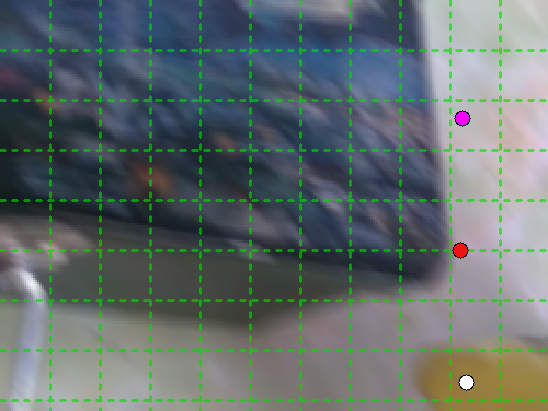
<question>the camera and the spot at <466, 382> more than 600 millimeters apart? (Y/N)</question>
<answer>N</answer>
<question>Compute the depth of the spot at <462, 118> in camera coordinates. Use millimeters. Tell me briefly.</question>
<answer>Somewhere near 402 millimeters.</answer>
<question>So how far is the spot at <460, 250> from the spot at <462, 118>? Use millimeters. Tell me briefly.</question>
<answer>72 millimeters</answer>
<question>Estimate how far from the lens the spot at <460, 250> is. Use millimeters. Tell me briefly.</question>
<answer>I'd say 370 millimeters.</answer>
